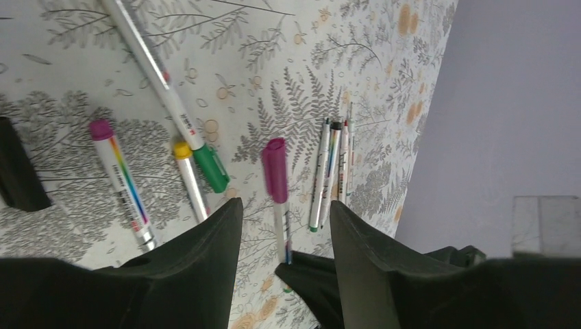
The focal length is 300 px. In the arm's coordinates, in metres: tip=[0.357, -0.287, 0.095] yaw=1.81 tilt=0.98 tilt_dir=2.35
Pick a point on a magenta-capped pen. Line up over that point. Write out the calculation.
Magenta-capped pen: at (275, 150)
Spot straight below the gripper: (195, 166)
Offset right in the image: about 0.015 m
Offset up in the image: about 0.020 m
Image right, in the arm's axes = (cos(yaw), sin(yaw)) = (cos(1.81), sin(1.81)) = (-0.237, 0.972)
Image up, in the arm's axes = (-sin(yaw), cos(yaw)) = (-0.972, -0.237)
Move = offset right * image right + offset up * image up = 0.015 * (-0.237, 0.972) + 0.020 * (-0.972, -0.237) = (-0.023, 0.010) m
New position = tip + move = (0.357, -0.287) + (-0.023, 0.010) = (0.334, -0.277) m
Distance to move = sqrt((-0.023)^2 + 0.010^2) = 0.025 m
Lined up already (within 0.02 m)? 0.025 >= 0.02, so no
